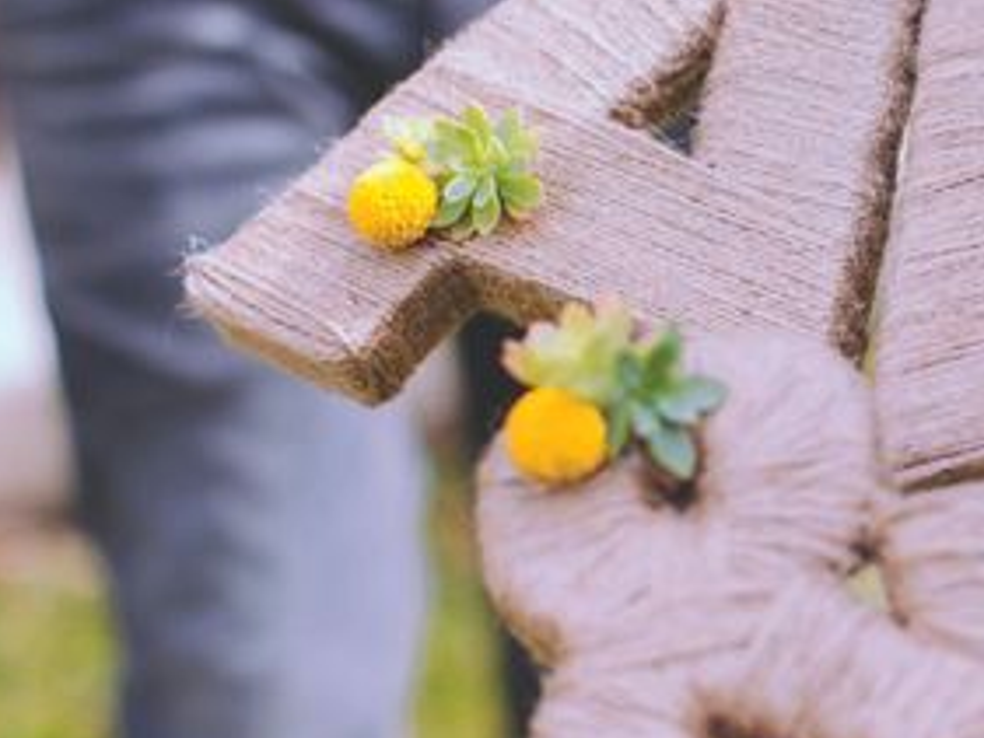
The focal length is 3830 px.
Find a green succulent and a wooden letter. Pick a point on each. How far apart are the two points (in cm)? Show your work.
Green succulent: at (621, 379), depth ≈ 94.1 cm
Wooden letter: at (810, 676), depth ≈ 90.3 cm
Difference in the image plane ≈ 8.5 cm
Depth difference = 94.1 - 90.3 = 3.8 cm
Straight-line distance = √(difference in the image plane² + depth difference²) = √(8.5² + 3.8²) = 9.3 cm
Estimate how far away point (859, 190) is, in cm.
101.9
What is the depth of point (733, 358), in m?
0.960
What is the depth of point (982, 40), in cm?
104.3
